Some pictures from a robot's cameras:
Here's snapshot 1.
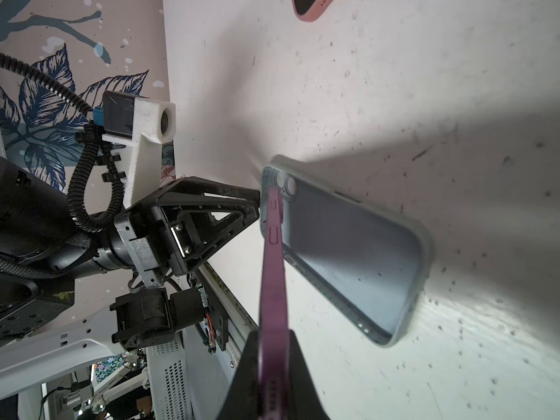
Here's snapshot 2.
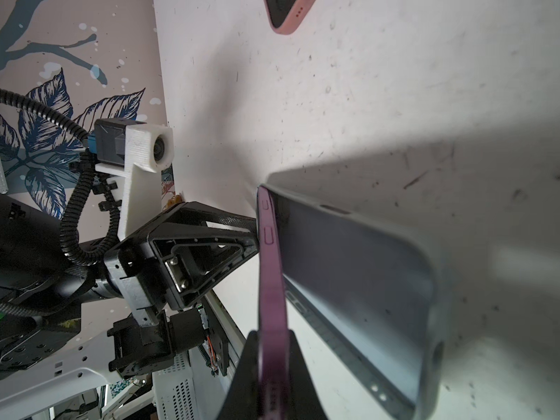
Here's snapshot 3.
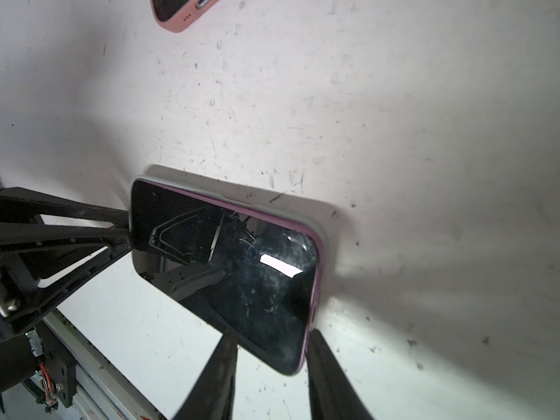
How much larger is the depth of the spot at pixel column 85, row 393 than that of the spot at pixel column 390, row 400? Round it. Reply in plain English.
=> Estimated 7 inches.
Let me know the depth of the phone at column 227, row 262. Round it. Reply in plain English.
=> Estimated at 5 inches.
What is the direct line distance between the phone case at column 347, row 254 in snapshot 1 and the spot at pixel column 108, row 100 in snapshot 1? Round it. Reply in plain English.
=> About 8 inches apart.
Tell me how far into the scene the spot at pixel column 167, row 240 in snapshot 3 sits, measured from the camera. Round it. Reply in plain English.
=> I'd estimate 6 inches.
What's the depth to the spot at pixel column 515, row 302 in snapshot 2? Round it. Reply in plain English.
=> Its depth is about 3 inches.
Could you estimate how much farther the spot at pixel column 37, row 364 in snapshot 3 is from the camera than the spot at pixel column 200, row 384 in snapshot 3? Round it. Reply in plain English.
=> Roughly 10 inches.
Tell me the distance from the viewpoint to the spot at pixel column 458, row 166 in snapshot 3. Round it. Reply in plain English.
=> I'd say 3 inches.
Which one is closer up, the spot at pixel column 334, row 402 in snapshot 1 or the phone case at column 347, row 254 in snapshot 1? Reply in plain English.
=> The nearer one is the phone case at column 347, row 254 in snapshot 1.
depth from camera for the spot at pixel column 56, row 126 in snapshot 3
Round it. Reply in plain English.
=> The camera is 9 inches from the spot at pixel column 56, row 126 in snapshot 3.
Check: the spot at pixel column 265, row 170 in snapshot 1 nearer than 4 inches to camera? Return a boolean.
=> False
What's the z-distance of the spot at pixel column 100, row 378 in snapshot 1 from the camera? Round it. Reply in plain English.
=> 40 inches.
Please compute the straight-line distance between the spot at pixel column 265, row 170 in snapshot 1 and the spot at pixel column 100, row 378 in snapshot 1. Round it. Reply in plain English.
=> My estimate is 53 inches.
